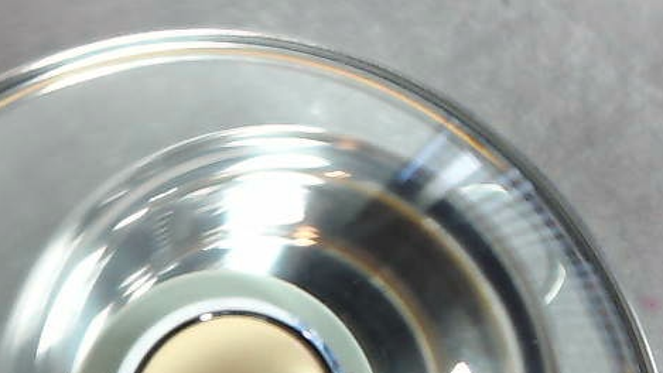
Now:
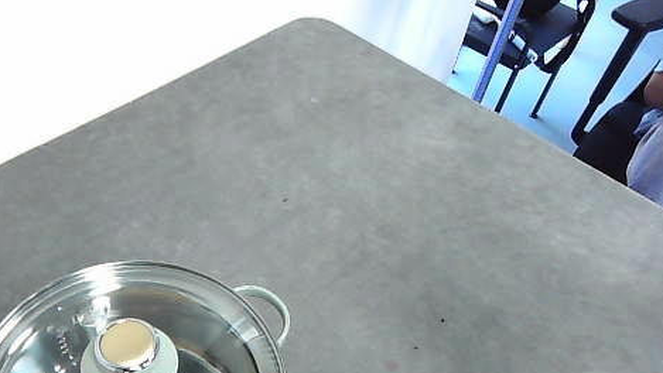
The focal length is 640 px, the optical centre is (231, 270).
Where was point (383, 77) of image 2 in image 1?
out of view
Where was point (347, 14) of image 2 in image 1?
out of view
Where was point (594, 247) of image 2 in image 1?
out of view
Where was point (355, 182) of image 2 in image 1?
out of view
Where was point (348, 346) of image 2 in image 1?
hidden
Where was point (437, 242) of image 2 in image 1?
out of view
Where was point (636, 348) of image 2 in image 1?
out of view
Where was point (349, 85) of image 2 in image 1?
out of view
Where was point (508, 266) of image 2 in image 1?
out of view
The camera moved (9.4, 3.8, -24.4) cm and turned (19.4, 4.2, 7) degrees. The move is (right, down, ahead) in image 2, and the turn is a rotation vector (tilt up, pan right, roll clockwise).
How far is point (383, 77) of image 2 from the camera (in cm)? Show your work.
Match in image 1: out of view, so can't triangulate
Depth by eye ≈ 100.8 cm
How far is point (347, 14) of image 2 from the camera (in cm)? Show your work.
Match in image 1: out of view, so can't triangulate
Depth by eye ≈ 119.2 cm
